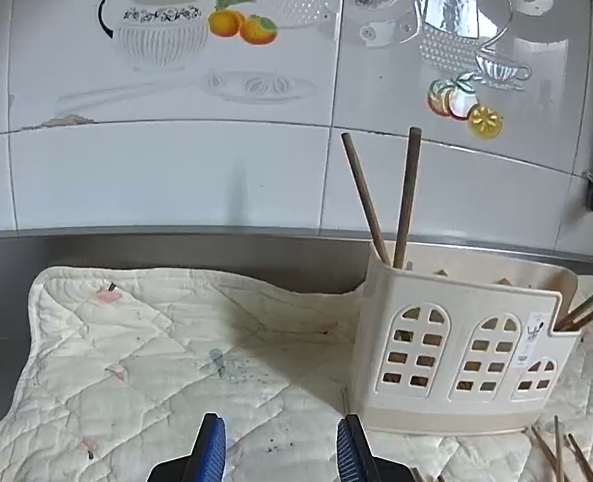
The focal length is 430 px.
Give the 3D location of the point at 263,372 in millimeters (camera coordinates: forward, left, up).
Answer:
(387, 30, -122)

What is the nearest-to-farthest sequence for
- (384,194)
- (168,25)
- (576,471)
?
1. (576,471)
2. (168,25)
3. (384,194)

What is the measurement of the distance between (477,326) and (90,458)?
304mm

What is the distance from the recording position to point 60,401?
31.2cm

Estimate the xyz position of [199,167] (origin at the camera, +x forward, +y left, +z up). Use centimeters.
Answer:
(41.6, 9.5, 7.5)

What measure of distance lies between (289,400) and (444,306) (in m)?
0.158

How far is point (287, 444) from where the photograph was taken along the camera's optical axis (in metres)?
0.301

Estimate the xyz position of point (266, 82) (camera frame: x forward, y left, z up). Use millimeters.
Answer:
(398, 27, 156)

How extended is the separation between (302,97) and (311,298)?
0.199 m

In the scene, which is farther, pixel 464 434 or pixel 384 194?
pixel 384 194

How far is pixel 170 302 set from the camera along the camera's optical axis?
0.412 m

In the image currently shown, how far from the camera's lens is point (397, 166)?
1.469 feet

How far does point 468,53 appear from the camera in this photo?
415 mm

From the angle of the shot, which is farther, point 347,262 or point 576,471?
point 347,262

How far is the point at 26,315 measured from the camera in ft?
1.330

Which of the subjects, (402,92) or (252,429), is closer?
(252,429)

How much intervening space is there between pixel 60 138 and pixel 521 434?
52.7 cm

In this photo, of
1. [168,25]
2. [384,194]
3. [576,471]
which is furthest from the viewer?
[384,194]

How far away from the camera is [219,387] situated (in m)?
0.360

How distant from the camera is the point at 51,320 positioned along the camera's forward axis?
387mm

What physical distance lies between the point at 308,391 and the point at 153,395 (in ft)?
0.453

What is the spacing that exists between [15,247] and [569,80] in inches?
26.61

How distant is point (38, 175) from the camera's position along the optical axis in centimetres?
38.5
